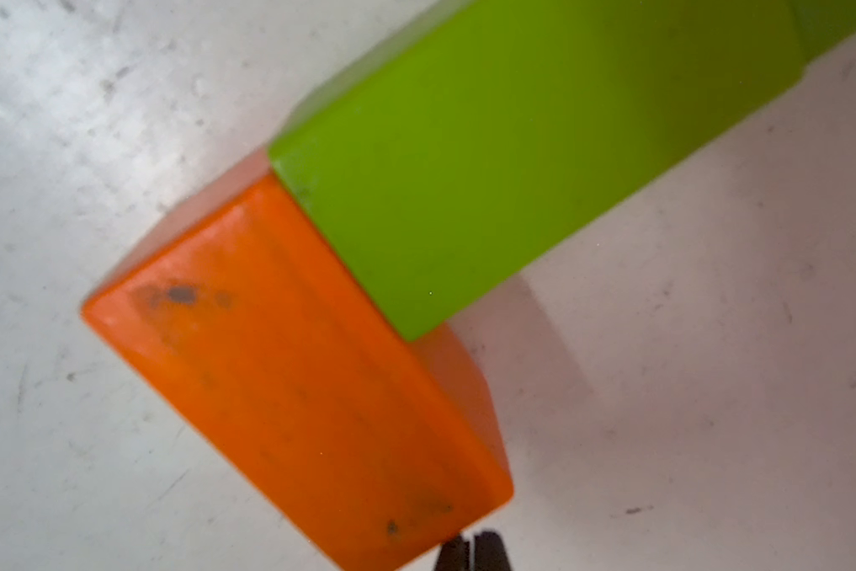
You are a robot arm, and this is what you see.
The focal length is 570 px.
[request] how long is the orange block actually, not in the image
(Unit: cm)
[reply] It comes to about 5.8 cm.
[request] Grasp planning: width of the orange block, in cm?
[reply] About 3.0 cm, judging by the image.
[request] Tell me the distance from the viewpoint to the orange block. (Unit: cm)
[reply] Around 7.6 cm.
